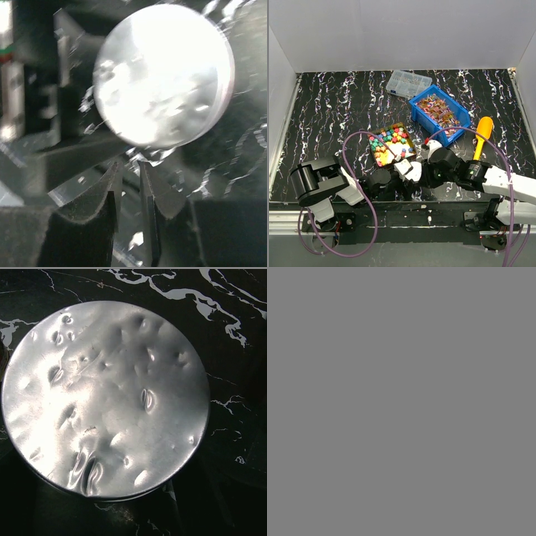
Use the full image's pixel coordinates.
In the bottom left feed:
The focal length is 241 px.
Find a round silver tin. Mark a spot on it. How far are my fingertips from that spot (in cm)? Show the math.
Where the fingertips would meet: pixel (102, 433), depth ≈ 14.9 cm
Round silver tin: pixel (105, 400), depth ≈ 8.5 cm
Forward = object depth - fingertip depth = 8.5 - 14.9 = -6.4 cm
Right of the fingertips ≈ 0.2 cm
Down from the fingertips ≈ -1.9 cm
Total distance = √(forward² + right² + down²) = √((-6.4)² + 0.2² + (-1.9)²) = 6.7 cm
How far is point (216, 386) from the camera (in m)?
0.18
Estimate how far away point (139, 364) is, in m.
0.09
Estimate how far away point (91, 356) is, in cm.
9.0
